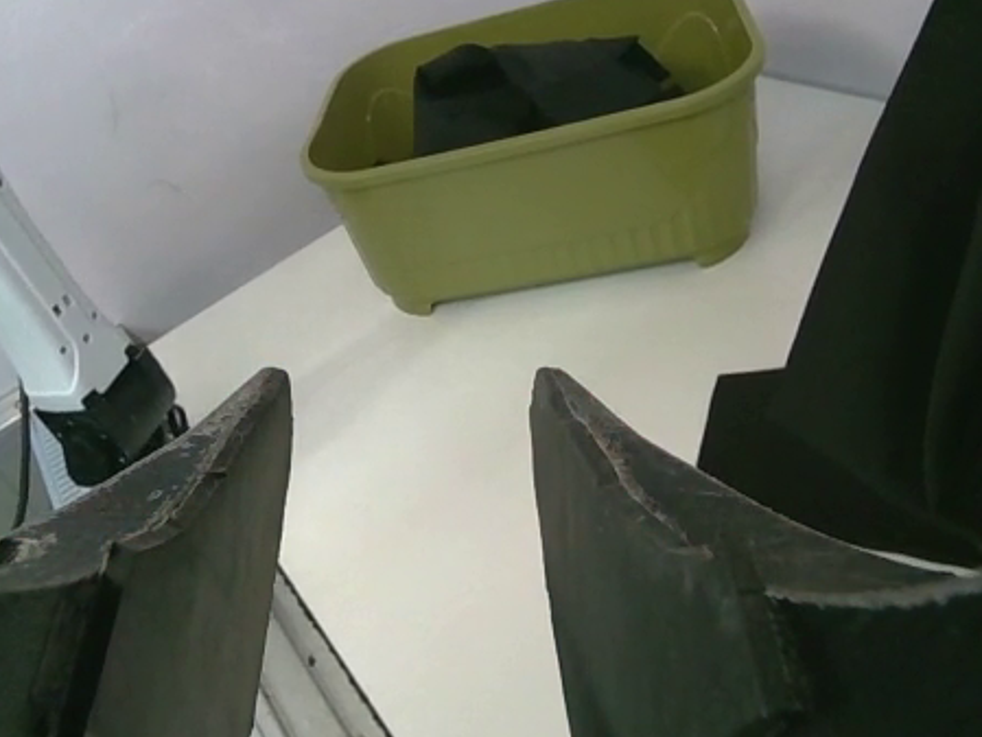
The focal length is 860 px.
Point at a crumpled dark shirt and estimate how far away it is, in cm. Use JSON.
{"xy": [534, 90], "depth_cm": 66.4}
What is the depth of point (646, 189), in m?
0.660
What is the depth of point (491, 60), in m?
0.686
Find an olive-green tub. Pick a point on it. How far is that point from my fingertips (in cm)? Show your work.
Where the fingertips would meet: at (409, 383), depth ≈ 14.9 cm
Olive-green tub: at (556, 211), depth ≈ 68.1 cm
Ahead = object depth − fingertip depth = 68.1 − 14.9 = 53.2 cm
Right of the fingertips ≈ 11.0 cm
Down from the fingertips ≈ -7.7 cm
Total distance = √(ahead² + right² + down²) = √(53.2² + 11.0² + (-7.7)²) = 54.9 cm
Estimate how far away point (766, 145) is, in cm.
83.0
